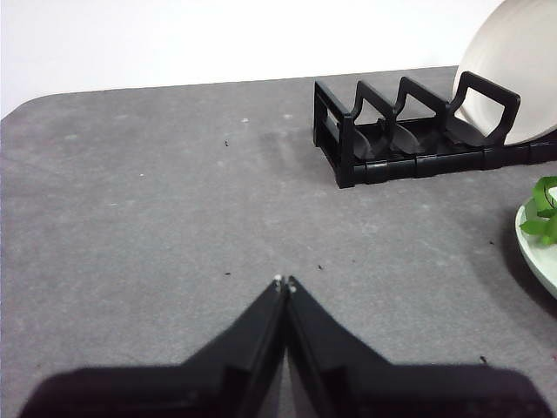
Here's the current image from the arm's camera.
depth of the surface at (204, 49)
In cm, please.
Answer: 69.6 cm.
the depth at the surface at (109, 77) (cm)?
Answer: 69.4 cm.
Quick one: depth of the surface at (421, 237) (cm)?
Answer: 33.8 cm.
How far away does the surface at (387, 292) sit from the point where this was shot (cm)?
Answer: 28.8 cm.
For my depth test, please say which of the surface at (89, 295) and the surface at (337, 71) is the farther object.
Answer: The surface at (337, 71).
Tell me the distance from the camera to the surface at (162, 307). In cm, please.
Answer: 28.1 cm.
